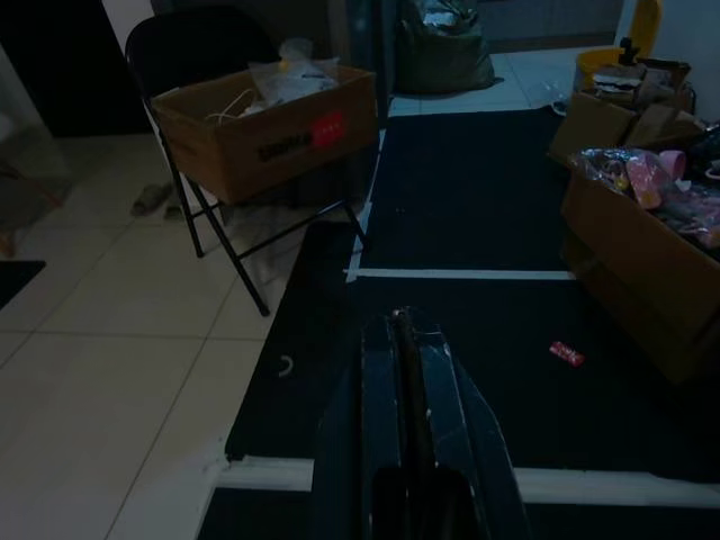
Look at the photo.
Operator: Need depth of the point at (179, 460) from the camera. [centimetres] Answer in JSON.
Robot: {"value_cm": 97.1}
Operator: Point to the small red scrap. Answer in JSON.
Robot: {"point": [565, 354]}
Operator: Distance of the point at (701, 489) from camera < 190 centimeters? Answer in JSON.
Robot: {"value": true}
